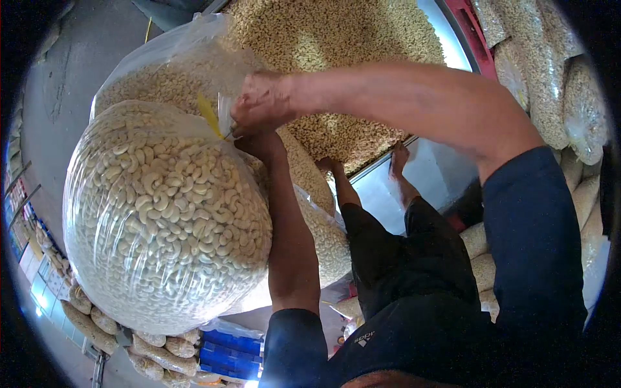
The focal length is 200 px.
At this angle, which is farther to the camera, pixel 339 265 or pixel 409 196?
pixel 409 196

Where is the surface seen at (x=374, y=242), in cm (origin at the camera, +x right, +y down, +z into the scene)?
(20.5, 17.0, 61.8)

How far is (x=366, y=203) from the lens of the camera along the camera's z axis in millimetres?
1183

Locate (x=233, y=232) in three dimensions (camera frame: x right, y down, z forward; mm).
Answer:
(-99, 53, 236)

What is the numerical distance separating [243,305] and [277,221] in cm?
64.7

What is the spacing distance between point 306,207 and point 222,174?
0.913ft

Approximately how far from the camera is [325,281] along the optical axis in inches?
23.76

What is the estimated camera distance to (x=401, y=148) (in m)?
1.014

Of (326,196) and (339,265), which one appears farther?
(326,196)

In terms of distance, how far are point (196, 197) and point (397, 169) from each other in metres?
1.038

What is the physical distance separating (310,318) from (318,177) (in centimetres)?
55.6

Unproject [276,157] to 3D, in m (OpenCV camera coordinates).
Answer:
(-0.064, -0.058, 0.350)

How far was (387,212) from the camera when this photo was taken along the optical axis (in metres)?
1.203

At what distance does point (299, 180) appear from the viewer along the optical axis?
26.76 inches

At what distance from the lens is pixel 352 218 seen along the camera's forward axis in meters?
0.718

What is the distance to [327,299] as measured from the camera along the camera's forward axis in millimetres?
2108

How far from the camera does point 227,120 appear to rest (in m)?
0.300

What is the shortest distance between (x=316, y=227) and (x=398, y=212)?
0.868 metres

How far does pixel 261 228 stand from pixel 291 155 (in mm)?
431

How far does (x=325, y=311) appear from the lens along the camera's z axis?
2035 millimetres

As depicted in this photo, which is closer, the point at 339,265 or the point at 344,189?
the point at 339,265
